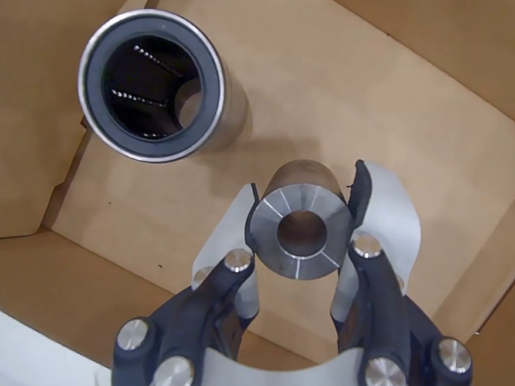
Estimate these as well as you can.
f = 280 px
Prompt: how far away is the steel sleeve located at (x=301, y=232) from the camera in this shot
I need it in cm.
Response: 10.8 cm

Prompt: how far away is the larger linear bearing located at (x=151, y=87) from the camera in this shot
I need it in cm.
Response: 12.9 cm

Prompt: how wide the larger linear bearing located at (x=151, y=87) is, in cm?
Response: 5.1 cm

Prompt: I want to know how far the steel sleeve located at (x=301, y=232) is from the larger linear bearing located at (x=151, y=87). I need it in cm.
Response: 9.6 cm

